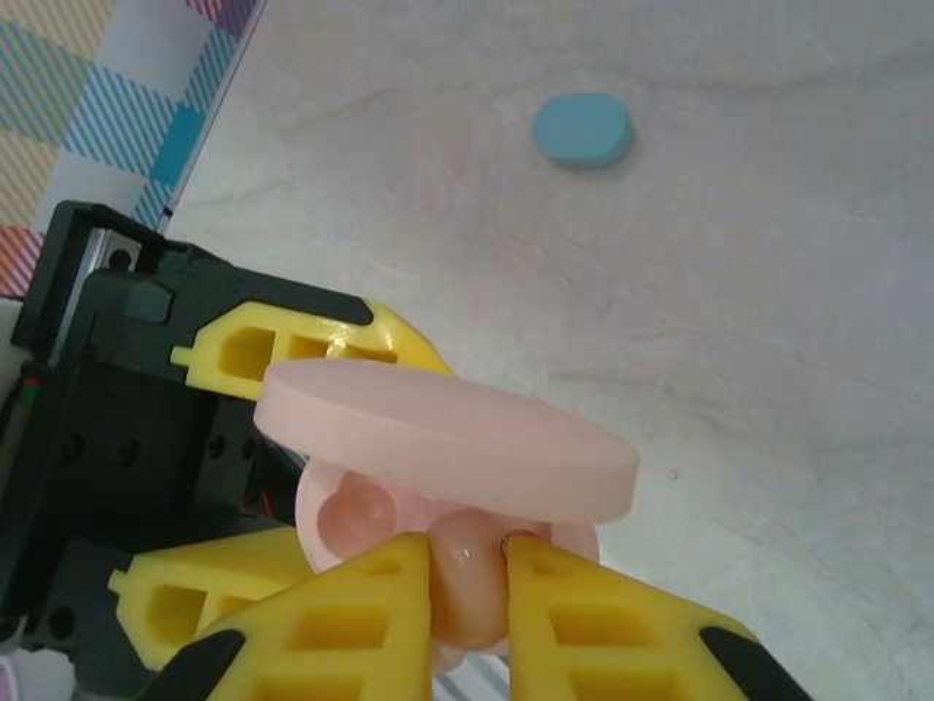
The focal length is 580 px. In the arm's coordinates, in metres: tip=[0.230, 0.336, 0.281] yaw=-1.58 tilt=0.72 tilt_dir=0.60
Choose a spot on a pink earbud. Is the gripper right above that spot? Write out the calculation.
Pink earbud: pixel (470, 584)
Spot straight below the gripper: (469, 568)
Offset right in the picture ≈ 0.005 m
Offset up in the picture ≈ 0.001 m
Picture right, in the arm's axes = (cos(yaw), sin(yaw)) = (cos(-1.58), sin(-1.58)) = (-0.009, -1.000)
Picture up, in the arm's axes = (-sin(yaw), cos(yaw)) = (1.000, -0.009)
Move = offset right * picture right + offset up * picture up = 0.005 * (-0.009, -1.000) + 0.001 * (1.000, -0.009) = (0.001, -0.005) m
Goal = tip + move = (0.230, 0.336) + (0.001, -0.005) = (0.231, 0.331) m
Distance to move = sqrt(0.001^2 + (-0.005)^2) = 0.005 m
Lined up (within 0.02 m)? 0.005 < 0.02, so yes
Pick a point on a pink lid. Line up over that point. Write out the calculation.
Pink lid: pixel (438, 446)
Spot straight below the gripper: (469, 568)
Offset right in the picture ≈ 0.008 m (measured in the arm's xy plane; from this camera angle, the point appears left of the landing spot)
Offset up in the picture ≈ 0.021 m
Picture right, in the arm's axes = (cos(yaw), sin(yaw)) = (cos(-1.58), sin(-1.58)) = (-0.009, -1.000)
Picture up, in the arm's axes = (-sin(yaw), cos(yaw)) = (1.000, -0.009)
Move = offset right * picture right + offset up * picture up = 0.008 * (-0.009, -1.000) + 0.021 * (1.000, -0.009) = (0.021, -0.008) m
Goal = tip + move = (0.230, 0.336) + (0.021, -0.008) = (0.251, 0.328) m
Distance to move = sqrt(0.021^2 + (-0.008)^2) = 0.022 m
Lined up before the move (within 0.02 m)? 0.022 >= 0.02, so no
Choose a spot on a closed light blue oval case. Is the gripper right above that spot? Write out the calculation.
Closed light blue oval case: pixel (583, 129)
Spot straight below the gripper: (469, 568)
Offset right in the picture ≈ -0.040 m (measured in the arm's xy plane; from this camera angle, the point appears right of the landing spot)
Offset up in the picture ≈ 0.196 m
Picture right, in the arm's axes = (cos(yaw), sin(yaw)) = (cos(-1.58), sin(-1.58)) = (-0.009, -1.000)
Picture up, in the arm's axes = (-sin(yaw), cos(yaw)) = (1.000, -0.009)
Move = offset right * picture right + offset up * picture up = -0.040 * (-0.009, -1.000) + 0.196 * (1.000, -0.009) = (0.196, 0.038) m
Goal = tip + move = (0.230, 0.336) + (0.196, 0.038) = (0.426, 0.374) m
Distance to move = sqrt(0.196^2 + 0.038^2) = 0.200 m
Lined up (within 0.02 m)? 0.200 >= 0.02, so no
